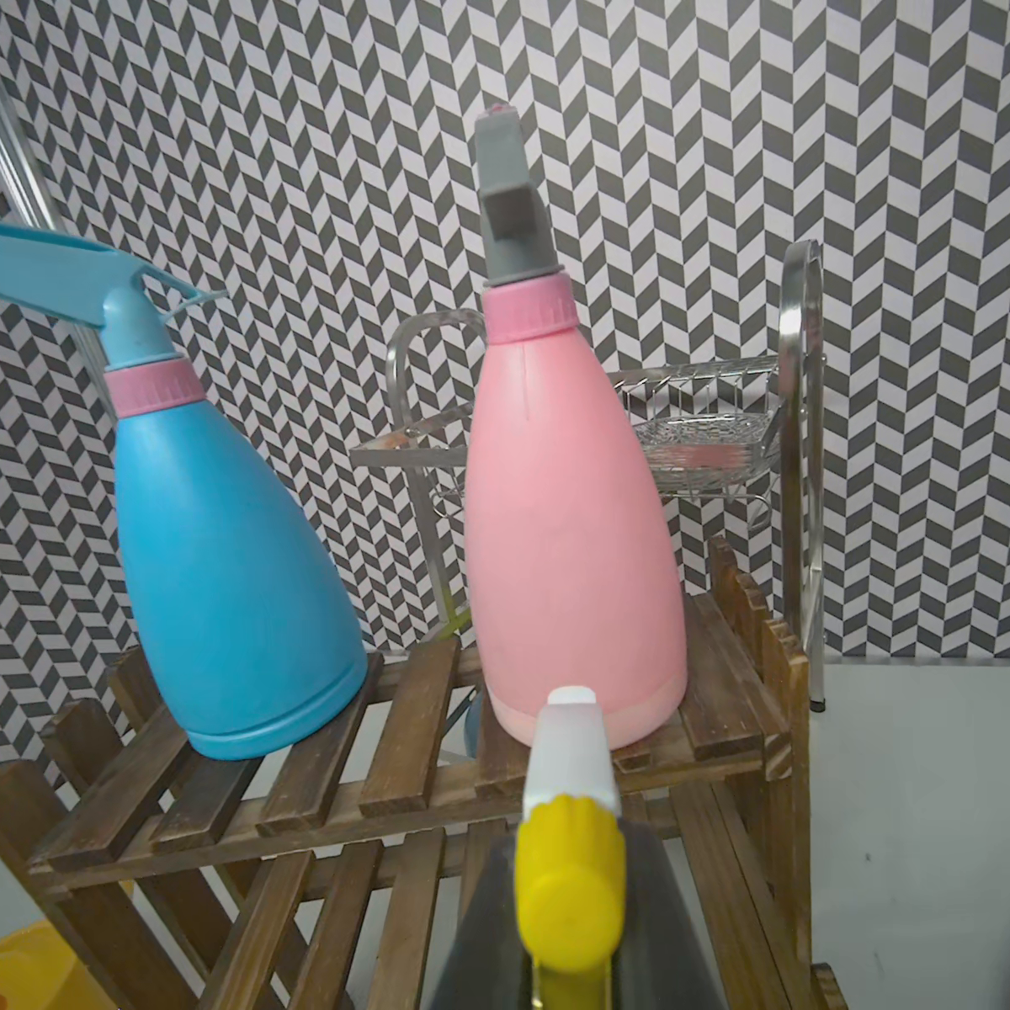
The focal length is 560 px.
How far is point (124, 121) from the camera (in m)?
0.618
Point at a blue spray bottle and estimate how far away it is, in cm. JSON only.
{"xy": [245, 612], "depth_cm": 22.1}
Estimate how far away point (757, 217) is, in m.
0.495
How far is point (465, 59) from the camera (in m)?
0.506
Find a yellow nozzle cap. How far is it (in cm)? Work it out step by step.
Location: (570, 839)
Opposite edges: (514, 883), (624, 883)
Apparent span = 624 - 514 = 110 px
True span ≈ 1.4 cm
Depth = focal length * true span / apparent span = 560 * 1.4 / 110 = 7.1 cm
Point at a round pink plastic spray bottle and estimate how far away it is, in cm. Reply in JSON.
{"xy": [570, 552], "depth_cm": 18.0}
